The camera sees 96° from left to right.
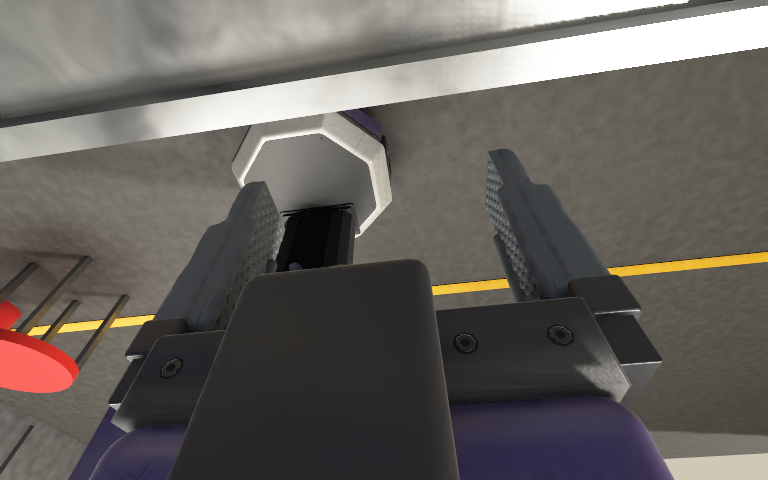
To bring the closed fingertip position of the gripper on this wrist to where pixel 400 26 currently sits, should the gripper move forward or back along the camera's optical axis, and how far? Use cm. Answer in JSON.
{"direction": "forward", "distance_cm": 13.6}

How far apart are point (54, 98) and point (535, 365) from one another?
45.7cm

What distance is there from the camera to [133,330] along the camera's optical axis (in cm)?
201.4

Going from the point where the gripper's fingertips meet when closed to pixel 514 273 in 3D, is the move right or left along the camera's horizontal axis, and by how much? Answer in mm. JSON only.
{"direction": "right", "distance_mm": 48}

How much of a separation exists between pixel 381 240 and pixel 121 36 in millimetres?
1311

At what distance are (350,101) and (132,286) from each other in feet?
6.407

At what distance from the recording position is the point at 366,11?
28.5cm

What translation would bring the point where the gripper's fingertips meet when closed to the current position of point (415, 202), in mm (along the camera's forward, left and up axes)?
(1285, -133, 134)

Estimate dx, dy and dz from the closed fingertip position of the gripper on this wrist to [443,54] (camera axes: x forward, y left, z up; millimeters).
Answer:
(130, -52, 132)

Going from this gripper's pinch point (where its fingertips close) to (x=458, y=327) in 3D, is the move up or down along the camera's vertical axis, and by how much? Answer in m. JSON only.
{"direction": "down", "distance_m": 0.039}

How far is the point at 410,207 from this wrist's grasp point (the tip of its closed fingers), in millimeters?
1311

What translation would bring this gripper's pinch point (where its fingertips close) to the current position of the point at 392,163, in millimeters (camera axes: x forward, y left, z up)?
(1166, -35, 269)

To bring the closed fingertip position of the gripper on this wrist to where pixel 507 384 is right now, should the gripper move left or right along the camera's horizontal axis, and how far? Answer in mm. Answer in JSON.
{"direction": "right", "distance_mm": 24}

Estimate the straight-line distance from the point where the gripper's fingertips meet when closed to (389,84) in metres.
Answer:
0.176

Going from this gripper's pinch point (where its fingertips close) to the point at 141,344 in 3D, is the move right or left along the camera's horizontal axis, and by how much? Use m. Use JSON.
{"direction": "left", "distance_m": 0.060}

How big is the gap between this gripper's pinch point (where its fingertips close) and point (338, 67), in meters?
0.199

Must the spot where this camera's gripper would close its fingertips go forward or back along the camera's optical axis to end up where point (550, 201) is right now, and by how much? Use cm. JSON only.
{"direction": "back", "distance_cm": 4.5}

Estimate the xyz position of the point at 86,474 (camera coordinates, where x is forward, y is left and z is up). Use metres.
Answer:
(0.443, 0.378, -0.298)

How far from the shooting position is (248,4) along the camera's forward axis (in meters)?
0.281

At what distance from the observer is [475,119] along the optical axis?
1214mm
